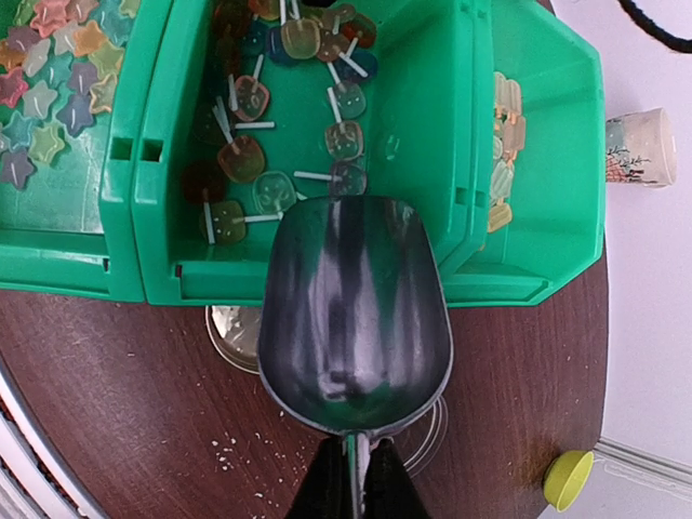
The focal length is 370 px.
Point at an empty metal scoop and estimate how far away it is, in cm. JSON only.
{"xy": [351, 313], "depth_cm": 9.9}
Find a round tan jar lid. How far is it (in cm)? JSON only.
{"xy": [231, 330], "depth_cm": 22.2}
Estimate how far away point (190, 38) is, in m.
0.096
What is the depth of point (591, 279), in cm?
47.5
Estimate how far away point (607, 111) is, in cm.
43.7
